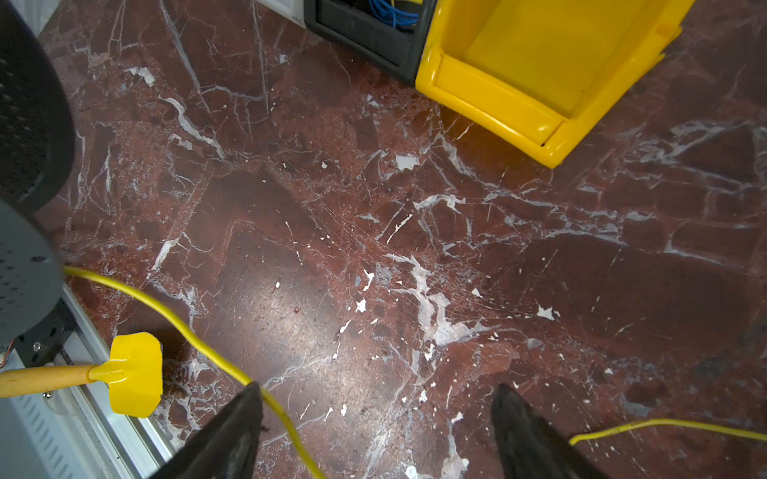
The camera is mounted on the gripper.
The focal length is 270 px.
(1) How far in front of the end effector tip, along its axis, is the yellow scoop? Reply in plain English.
Solution: Still 5.1 in.
(2) Compute the x-y correction (gripper frame, no approach) needed to point the gripper at the yellow bin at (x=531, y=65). Reply in plain English.
Solution: Correction is 5.2 in to the right and 4.3 in up.
(3) The yellow scoop right of the gripper? True or false?
Solution: false
(4) What is the distance between the camera and the yellow bin? Reply in plain English.
Solution: 8.7 in or so.
